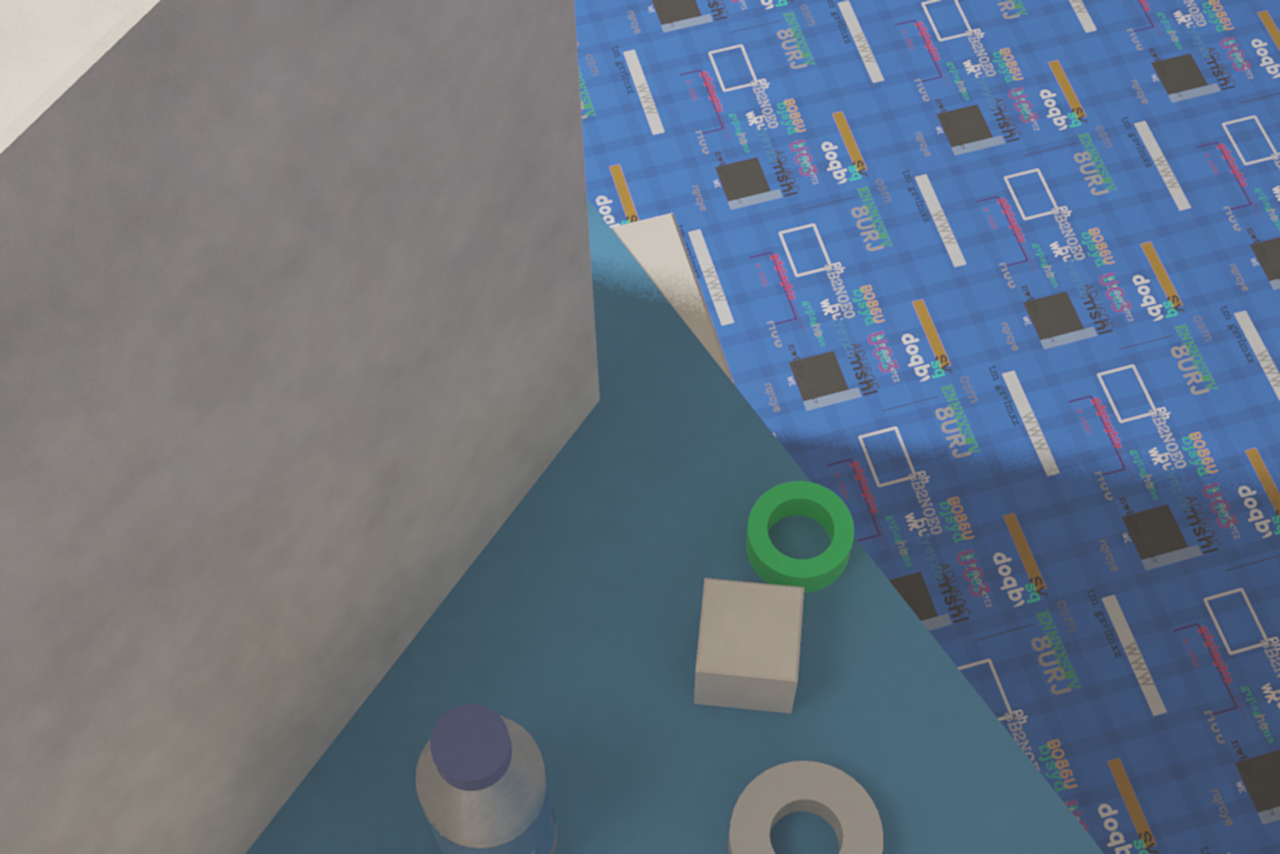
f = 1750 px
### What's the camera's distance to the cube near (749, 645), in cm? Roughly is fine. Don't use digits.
seventy-seven centimetres

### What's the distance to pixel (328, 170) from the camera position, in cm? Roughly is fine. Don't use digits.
fifty-four centimetres

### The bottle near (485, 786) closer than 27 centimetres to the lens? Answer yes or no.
no

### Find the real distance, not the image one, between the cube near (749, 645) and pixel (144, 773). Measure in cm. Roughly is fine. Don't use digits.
twenty-seven centimetres

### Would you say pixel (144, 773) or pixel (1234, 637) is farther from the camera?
pixel (1234, 637)

